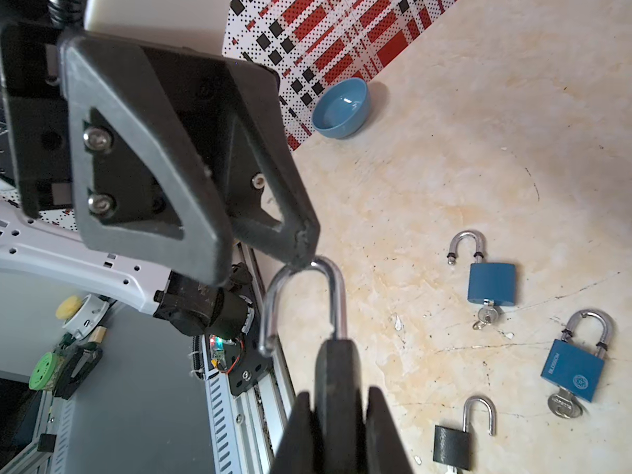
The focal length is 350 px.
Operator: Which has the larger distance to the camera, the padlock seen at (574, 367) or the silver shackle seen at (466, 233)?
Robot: The silver shackle.
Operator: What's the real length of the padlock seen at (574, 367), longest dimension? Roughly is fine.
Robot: 7 centimeters.
